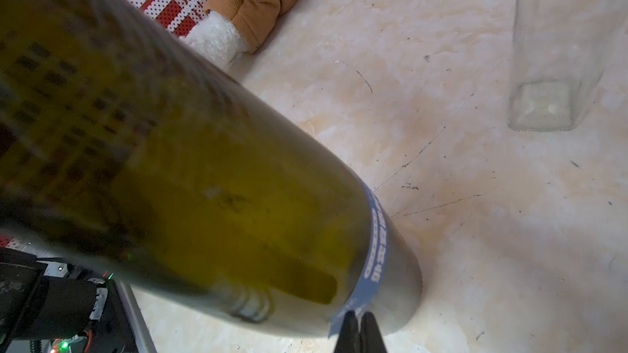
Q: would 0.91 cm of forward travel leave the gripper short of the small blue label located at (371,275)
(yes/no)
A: Yes
